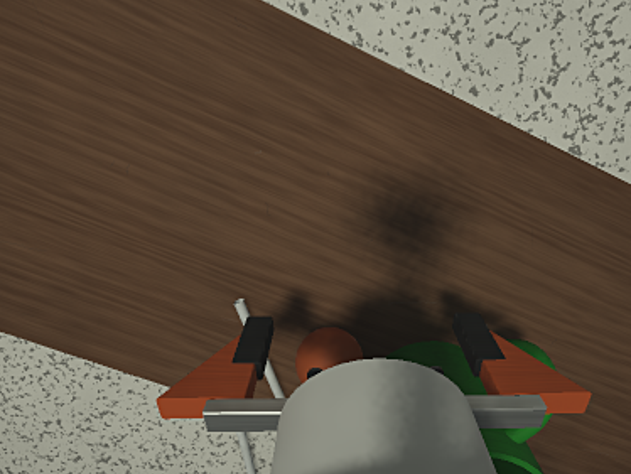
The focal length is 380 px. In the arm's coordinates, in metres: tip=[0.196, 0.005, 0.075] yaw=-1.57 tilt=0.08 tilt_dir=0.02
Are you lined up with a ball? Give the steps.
Ball: at (326, 351)
Spot straight below the gripper: (355, 264)
Offset right in the picture ≈ -0.017 m
Offset up in the picture ≈ -0.037 m
Picture right, in the arm's axes = (cos(yaw), sin(yaw)) = (cos(-1.57), sin(-1.57)) = (0.001, -1.000)
Picture up, in the arm's axes = (-sin(yaw), cos(yaw)) = (1.000, 0.001)
Move = offset right × picture right + offset up × picture up = -0.017 × (0.001, -1.000) + (-0.037) × (1.000, 0.001) = (-0.037, 0.017) m
Target = tip + move = (0.196, 0.005) + (-0.037, 0.017) = (0.159, 0.022) m
Length of the move = √((-0.037)² + 0.017²) = 0.041 m
Lined up (within 0.02 m)? 0.041 ≥ 0.02, so no
